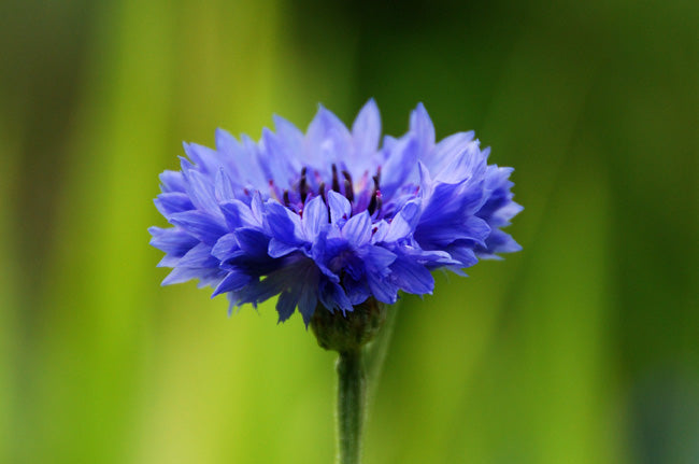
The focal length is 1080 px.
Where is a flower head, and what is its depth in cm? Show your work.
Pixel: (330, 213)
Edge pixels: (150, 229), (521, 207)
Size in pixels = √((521 - 150)² + (229 - 207)²) = 372 px
Actual size ≈ 4.2 cm
Depth = focal length · actual size / size in pixels = 1080 · 4.2 / 372 = 12.2 cm
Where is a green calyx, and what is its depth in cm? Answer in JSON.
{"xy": [348, 325], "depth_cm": 12.4}
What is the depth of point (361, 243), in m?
0.116
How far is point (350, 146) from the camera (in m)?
0.146
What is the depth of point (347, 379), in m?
0.128
